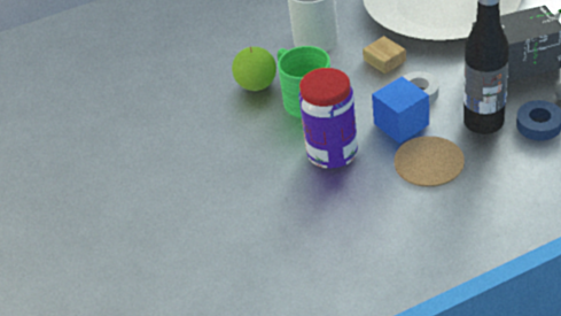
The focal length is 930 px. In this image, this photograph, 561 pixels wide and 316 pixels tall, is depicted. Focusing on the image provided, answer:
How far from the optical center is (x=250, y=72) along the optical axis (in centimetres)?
142.0

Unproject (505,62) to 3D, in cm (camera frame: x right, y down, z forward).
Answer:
(30.6, -13.0, 125.4)

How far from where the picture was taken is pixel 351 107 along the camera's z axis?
49.62 inches

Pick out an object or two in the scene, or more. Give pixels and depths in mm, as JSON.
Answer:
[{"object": "jar", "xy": [328, 117], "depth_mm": 1246}, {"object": "mug", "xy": [313, 15], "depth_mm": 1461}]

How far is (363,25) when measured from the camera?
155.2 centimetres

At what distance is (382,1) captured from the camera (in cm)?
157.5

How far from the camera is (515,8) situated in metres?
1.50

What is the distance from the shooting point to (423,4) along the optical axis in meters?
1.57

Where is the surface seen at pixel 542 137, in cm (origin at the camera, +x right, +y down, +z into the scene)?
(37.1, -2.9, 130.4)

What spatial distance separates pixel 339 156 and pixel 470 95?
0.20 meters

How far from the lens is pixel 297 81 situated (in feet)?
4.44

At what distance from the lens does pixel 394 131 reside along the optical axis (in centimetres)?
133.5

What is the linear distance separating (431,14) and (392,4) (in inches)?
2.85
